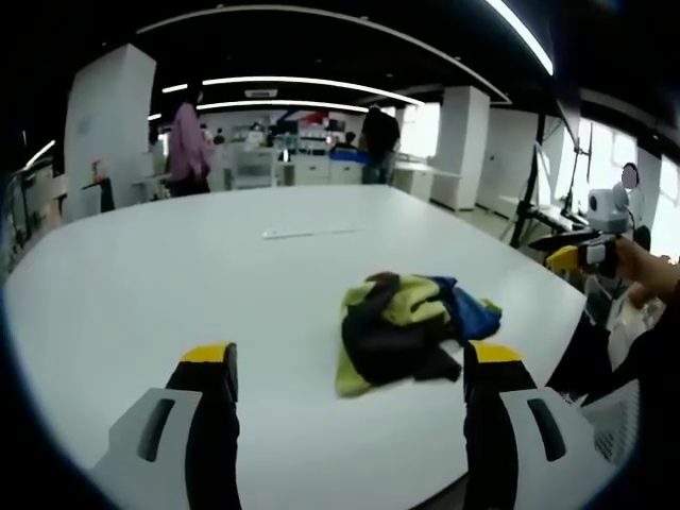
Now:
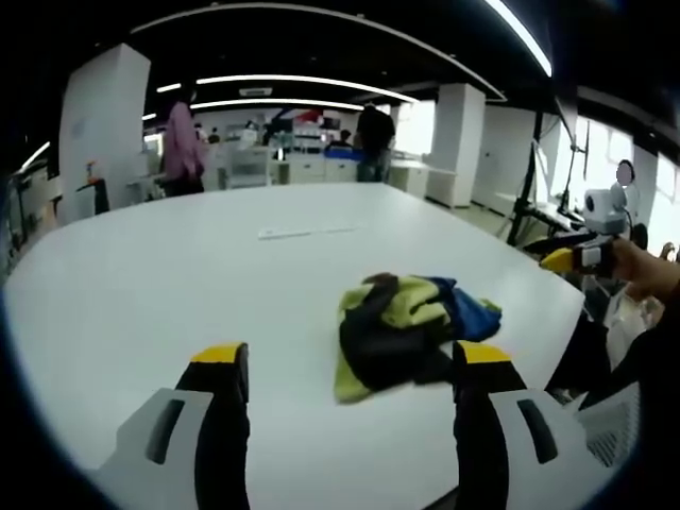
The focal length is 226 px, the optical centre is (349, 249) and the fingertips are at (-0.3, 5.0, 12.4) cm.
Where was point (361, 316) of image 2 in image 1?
[363, 313]
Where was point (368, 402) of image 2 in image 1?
[369, 396]
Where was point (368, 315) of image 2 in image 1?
[369, 312]
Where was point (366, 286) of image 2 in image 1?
[368, 284]
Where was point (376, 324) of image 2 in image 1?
[377, 321]
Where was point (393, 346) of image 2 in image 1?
[394, 343]
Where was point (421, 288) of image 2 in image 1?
[422, 287]
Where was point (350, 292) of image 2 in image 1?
[352, 290]
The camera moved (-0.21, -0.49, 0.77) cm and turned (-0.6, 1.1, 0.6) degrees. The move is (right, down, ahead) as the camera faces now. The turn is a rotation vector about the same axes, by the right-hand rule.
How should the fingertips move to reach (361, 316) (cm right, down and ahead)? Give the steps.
Same point in image 1: (363, 313)
Lens distortion: small
With the camera's turn undone = (363, 313) rotated by (0.6, -1.1, -0.6) degrees = (359, 310)
Shift in y = 310 - 316 = -6 px, too small to triangulate
Depth ≈ 23.8 cm
Right of the camera = (x - centre x) * depth / focal length = (361 - 349) * 23.8 / 226 = 1.3 cm
Down from the camera = (y - centre y) * depth / focal length = (316 - 249) * 23.8 / 226 = 7.1 cm
From the fingertips = (right, down, depth) - fingertips = (1.3, 7.1, 23.8) - (-0.3, 5.0, 12.4) = (1.6, 2.1, 11.4) cm
Between the fingers? no
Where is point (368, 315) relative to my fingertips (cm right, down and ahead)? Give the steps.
Same point in image 1: (369, 312)
Lens distortion: small
With the camera's turn undone = (369, 312) rotated by (0.6, -1.1, -0.6) degrees = (365, 309)
Shift in y = 309 - 315 = -6 px, too small to triangulate
Depth ≈ 24.2 cm
Right of the camera = (x - centre x) * depth / focal length = (368 - 349) * 24.2 / 226 = 2.0 cm
Down from the camera = (y - centre y) * depth / focal length = (315 - 249) * 24.2 / 226 = 7.1 cm
From the fingertips = (right, down, depth) - fingertips = (2.0, 7.1, 24.2) - (-0.3, 5.0, 12.4) = (2.3, 2.1, 11.8) cm
Between the fingers? no
